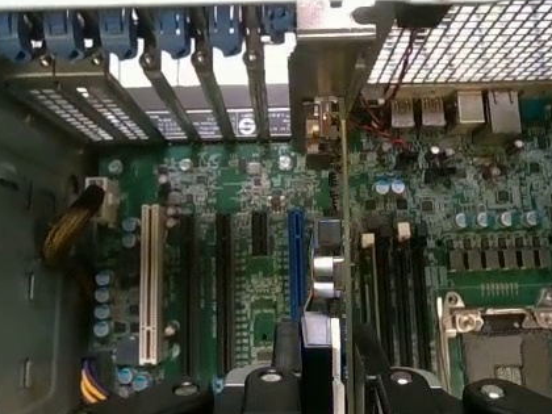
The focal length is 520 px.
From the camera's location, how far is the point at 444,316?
0.959ft

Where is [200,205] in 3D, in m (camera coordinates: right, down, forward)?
(-0.044, -0.001, 0.305)

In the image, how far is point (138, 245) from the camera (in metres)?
0.300

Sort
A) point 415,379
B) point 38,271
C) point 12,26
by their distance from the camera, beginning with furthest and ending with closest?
point 38,271, point 12,26, point 415,379

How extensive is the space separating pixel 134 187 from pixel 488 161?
21.0 centimetres

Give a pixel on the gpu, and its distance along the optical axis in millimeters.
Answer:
[322, 293], 147 millimeters

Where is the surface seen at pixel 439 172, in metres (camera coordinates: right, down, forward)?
(0.096, -0.020, 0.300)

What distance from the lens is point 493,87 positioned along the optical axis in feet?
0.915

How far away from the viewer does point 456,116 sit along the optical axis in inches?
11.33

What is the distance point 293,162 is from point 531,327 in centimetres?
16.4

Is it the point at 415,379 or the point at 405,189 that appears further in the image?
the point at 405,189

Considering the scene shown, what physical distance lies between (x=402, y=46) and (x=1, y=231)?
0.628ft

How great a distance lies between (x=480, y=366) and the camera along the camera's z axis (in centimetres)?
28.8

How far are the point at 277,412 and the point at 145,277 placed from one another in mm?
208

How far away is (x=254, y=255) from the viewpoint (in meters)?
0.294

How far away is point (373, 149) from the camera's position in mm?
308

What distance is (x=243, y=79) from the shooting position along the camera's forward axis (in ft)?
0.716

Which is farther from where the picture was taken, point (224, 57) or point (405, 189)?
point (405, 189)
